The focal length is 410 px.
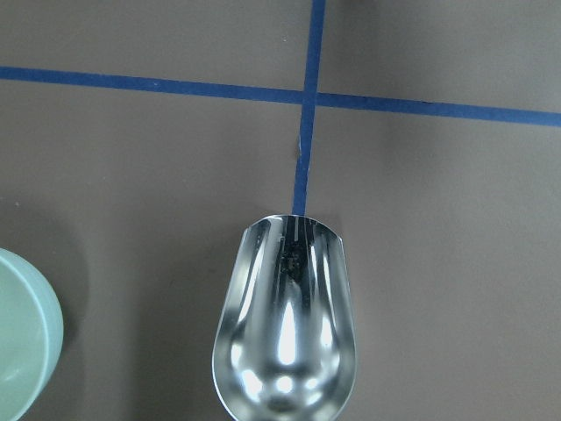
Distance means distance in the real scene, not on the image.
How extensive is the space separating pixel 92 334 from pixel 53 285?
0.049 meters

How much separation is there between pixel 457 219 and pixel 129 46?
0.281 m

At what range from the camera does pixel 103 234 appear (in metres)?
0.313

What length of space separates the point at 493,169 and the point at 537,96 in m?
0.063

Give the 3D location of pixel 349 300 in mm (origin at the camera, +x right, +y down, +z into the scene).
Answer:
(49, 66, 293)

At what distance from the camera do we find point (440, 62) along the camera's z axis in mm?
301

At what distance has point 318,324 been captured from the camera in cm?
28.1

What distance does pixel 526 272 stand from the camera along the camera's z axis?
30.2cm

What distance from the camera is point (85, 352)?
0.315m

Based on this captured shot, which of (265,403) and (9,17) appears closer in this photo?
(265,403)

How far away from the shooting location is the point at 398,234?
1.000ft

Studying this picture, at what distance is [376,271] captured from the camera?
0.306 meters

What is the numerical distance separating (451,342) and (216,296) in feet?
0.596

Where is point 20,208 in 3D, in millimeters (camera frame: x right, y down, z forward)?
(-203, -1, 315)

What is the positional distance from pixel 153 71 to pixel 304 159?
13.3 cm

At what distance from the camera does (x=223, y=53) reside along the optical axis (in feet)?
1.007

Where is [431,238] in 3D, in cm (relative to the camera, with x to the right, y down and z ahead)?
(11.3, 2.2, 30.4)

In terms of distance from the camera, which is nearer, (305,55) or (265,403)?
(265,403)

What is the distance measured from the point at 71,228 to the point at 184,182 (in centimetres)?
9.5

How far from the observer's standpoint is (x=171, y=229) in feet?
1.020
